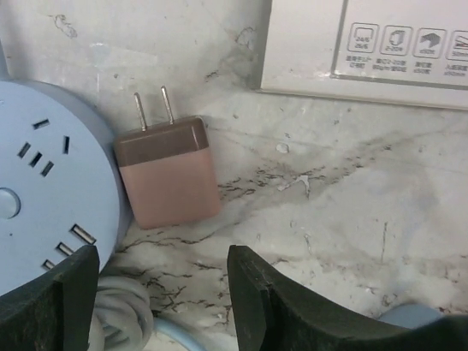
(1) Where does the round blue socket hub sit, left or right, with respect to the gripper?
Solution: For the round blue socket hub, it's left.
(2) Tell me if the tool tip is pointed at the plug seen at <161, 151> with no more than 0.04 m of miss.
Solution: Yes.
(3) tcp to the plug seen at <161, 151> along the approach axis, how far
Solution: Something like 0.039 m.
